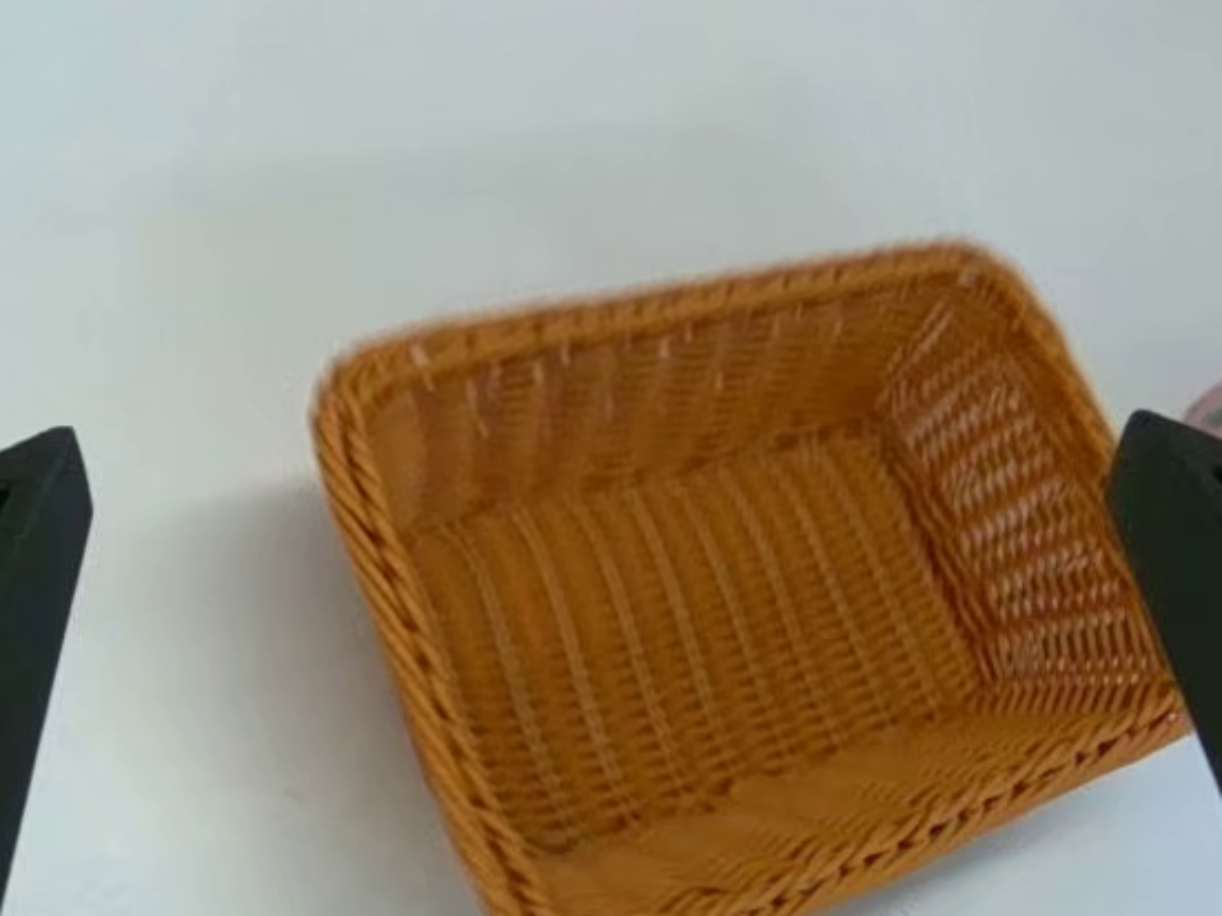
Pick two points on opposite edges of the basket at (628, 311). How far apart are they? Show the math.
Physical size ≈ 20.3 cm
Edge pixels: (655, 286), (871, 890)
Size in the image = √((871 - 655)² + (890 - 286)²) = 641 px
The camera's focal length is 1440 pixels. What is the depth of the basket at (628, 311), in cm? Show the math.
Depth = focal length · physical size / size in the image = 1440 · 20.3 / 641 = 45.6 cm
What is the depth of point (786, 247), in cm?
64.3
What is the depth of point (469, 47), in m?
0.619
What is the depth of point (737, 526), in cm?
55.2
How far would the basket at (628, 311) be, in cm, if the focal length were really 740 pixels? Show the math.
Depth = focal length · physical size / size in the image = 740 · 20.3 / 641 = 23.4 cm
